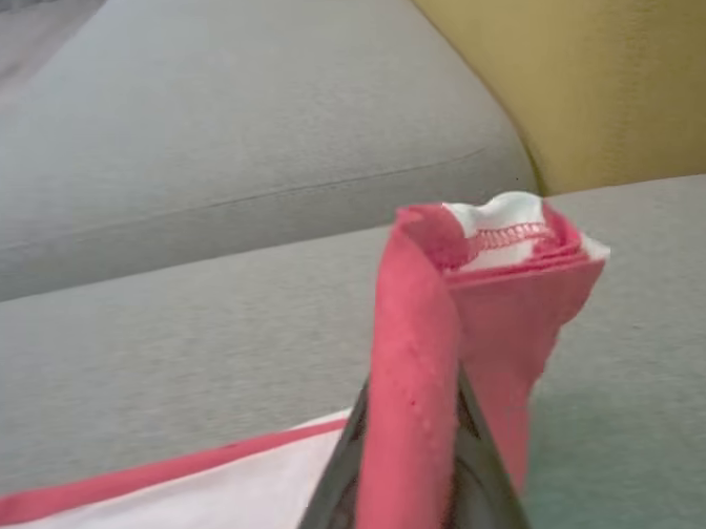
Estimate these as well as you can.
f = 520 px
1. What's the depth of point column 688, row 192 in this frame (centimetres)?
30.4 centimetres
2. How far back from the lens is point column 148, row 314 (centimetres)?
27.3 centimetres
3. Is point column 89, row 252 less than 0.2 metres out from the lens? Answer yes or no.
no
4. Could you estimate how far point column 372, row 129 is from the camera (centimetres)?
46.6 centimetres
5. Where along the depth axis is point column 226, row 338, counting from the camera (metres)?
0.245 metres
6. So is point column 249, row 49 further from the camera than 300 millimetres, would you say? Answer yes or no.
yes
